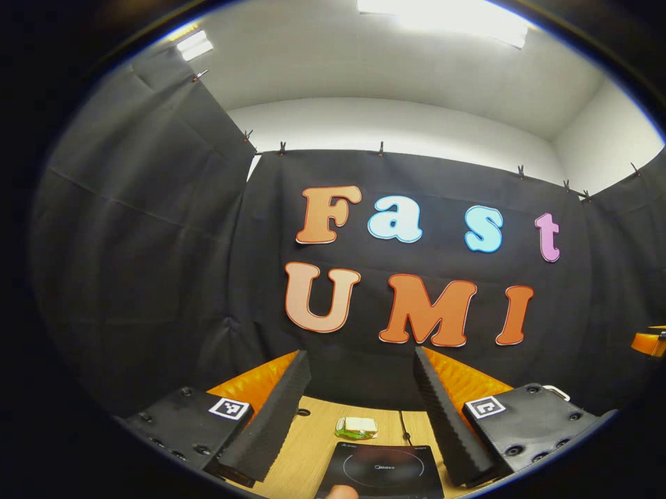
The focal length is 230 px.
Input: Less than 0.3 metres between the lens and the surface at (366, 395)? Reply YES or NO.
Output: NO
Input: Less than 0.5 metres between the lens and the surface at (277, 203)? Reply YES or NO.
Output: NO
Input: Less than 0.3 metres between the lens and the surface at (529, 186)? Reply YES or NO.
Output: NO
